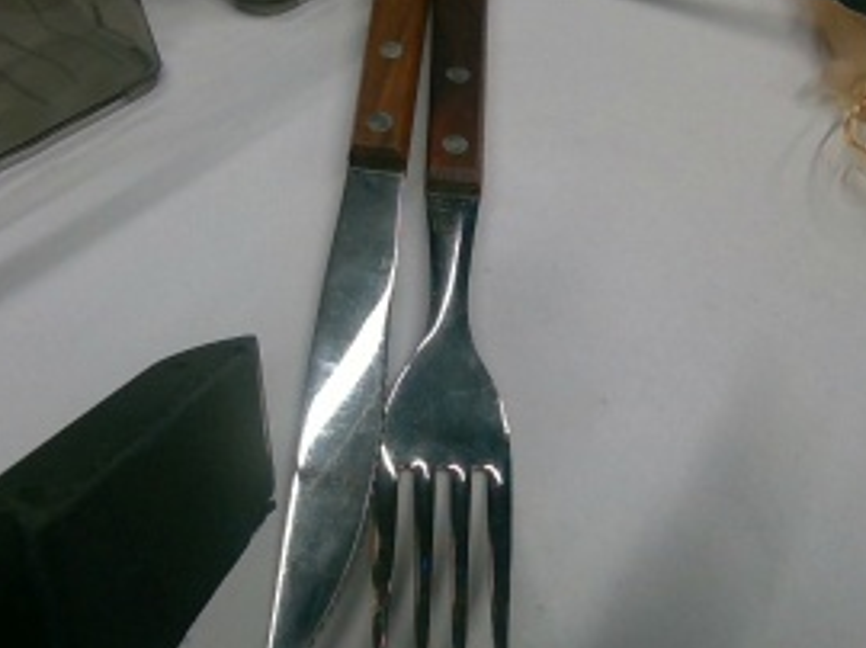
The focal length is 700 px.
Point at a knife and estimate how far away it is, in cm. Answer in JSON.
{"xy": [344, 386], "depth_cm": 13.1}
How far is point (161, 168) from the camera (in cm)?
16.1
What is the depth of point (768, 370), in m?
0.151
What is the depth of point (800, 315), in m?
0.161
